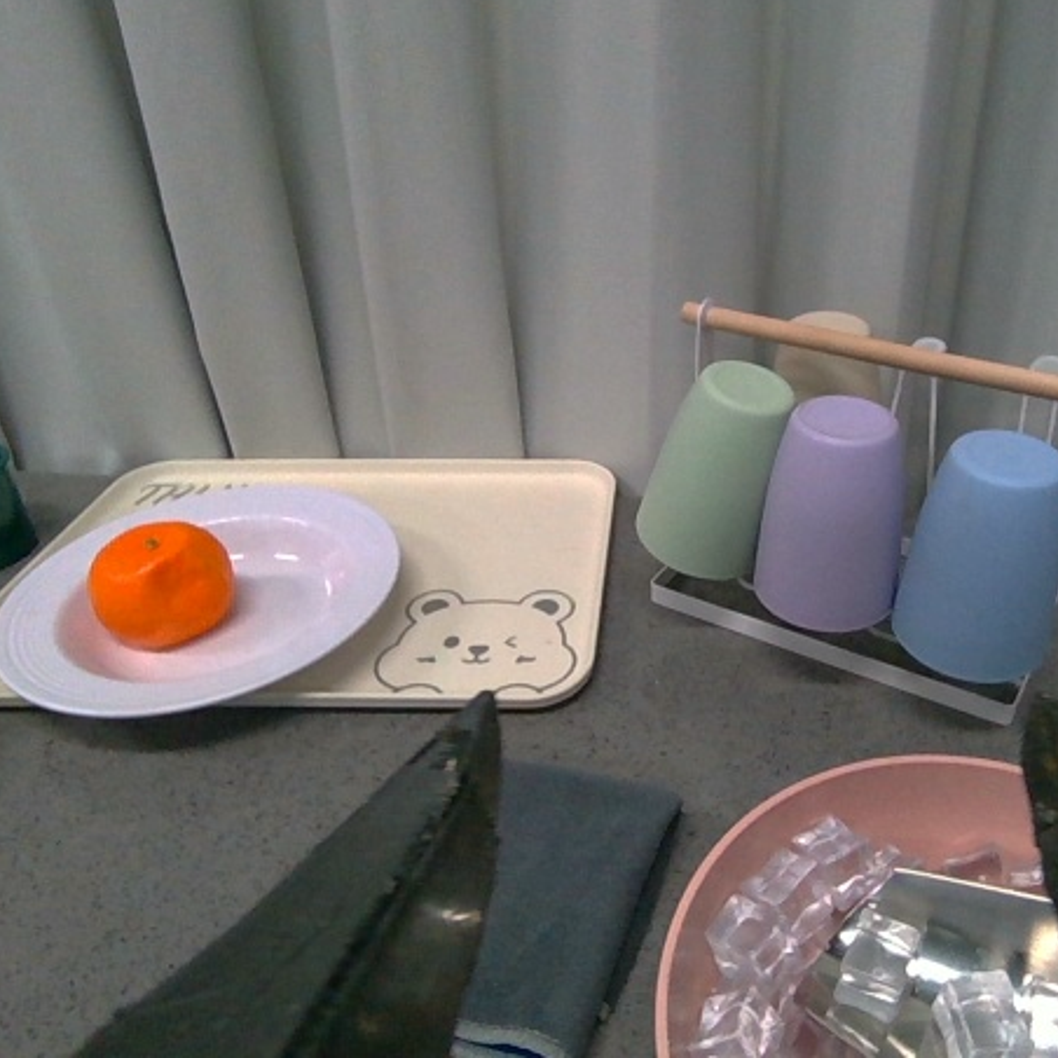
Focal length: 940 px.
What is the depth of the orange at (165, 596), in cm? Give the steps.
Real size ≈ 7.3 cm
Opposite edges: (142, 524), (181, 642)
Apparent size = √((181 - 142)² + (642 - 524)²) = 124 px
Depth = focal length · real size / apparent size = 940 · 7.3 / 124 = 55.3 cm
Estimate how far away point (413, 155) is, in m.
0.586
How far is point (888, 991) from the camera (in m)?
0.291
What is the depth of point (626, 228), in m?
0.611
